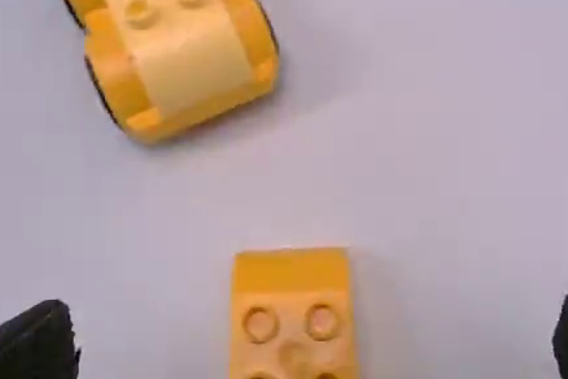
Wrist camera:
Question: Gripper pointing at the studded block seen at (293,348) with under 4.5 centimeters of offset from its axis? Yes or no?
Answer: yes

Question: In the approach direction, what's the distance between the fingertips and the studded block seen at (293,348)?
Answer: ~1.9 centimeters

